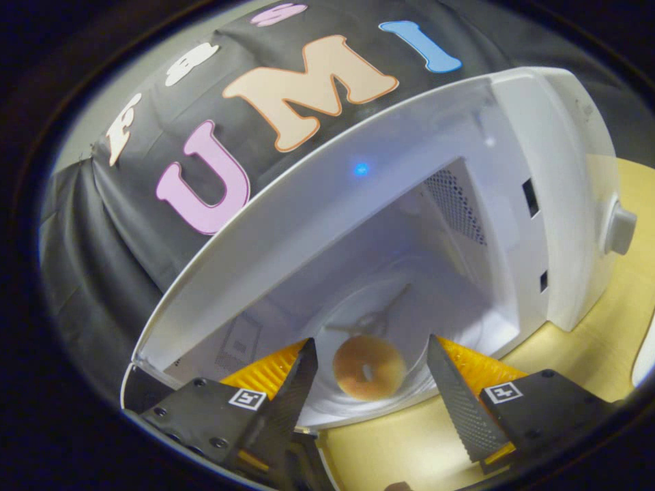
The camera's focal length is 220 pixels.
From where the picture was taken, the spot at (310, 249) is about 0.082 m away.
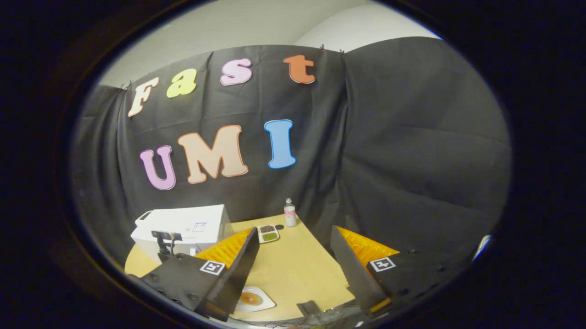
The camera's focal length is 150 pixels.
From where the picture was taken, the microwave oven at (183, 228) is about 0.375 m away.
